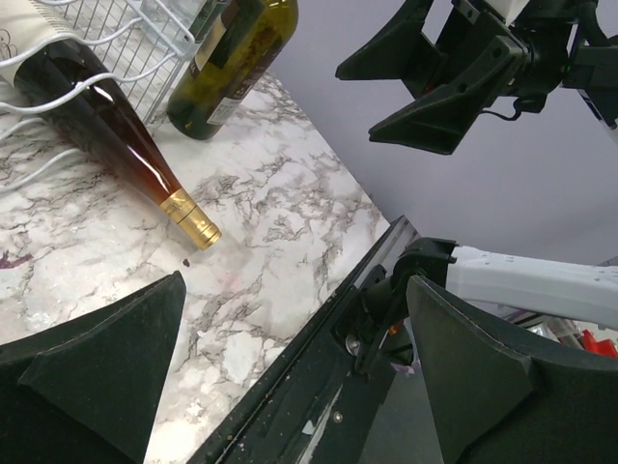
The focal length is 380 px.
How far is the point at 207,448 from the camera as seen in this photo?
0.32 metres

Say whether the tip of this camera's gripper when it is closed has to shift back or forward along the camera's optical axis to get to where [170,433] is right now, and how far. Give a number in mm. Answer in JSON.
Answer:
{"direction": "forward", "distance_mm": 154}

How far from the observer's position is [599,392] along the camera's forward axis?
0.168 feet

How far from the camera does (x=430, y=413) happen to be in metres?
0.54

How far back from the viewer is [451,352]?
0.10 meters

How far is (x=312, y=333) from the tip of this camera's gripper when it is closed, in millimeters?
334

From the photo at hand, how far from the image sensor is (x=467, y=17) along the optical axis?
1.053 ft

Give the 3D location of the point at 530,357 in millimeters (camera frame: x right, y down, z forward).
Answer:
(42, 23, 71)

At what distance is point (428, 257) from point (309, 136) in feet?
1.22

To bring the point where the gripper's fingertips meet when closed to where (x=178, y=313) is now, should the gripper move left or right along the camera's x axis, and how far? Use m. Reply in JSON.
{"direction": "left", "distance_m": 0.044}

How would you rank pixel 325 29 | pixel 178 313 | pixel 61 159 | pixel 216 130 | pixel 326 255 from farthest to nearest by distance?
pixel 325 29
pixel 326 255
pixel 216 130
pixel 61 159
pixel 178 313

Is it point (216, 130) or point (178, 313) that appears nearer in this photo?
point (178, 313)

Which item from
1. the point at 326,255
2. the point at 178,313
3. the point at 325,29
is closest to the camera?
the point at 178,313

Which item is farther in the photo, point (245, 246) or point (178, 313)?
point (245, 246)

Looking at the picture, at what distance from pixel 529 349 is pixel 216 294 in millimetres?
357

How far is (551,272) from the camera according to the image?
41.3 centimetres

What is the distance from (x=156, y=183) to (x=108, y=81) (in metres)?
0.10

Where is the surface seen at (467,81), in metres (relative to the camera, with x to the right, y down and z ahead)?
(0.121, -0.120, 0.292)

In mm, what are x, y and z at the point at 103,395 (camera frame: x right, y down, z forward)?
(-51, 39, 92)

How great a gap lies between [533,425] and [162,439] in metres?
0.31

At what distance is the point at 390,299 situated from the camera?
507 mm

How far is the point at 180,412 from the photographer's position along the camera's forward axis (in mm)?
316

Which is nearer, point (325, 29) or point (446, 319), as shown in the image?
point (446, 319)

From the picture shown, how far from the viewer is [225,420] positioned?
339 mm

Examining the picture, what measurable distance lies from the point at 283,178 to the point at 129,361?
506mm

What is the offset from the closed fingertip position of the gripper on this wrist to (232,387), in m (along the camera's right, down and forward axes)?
(-0.069, 0.124, 0.210)
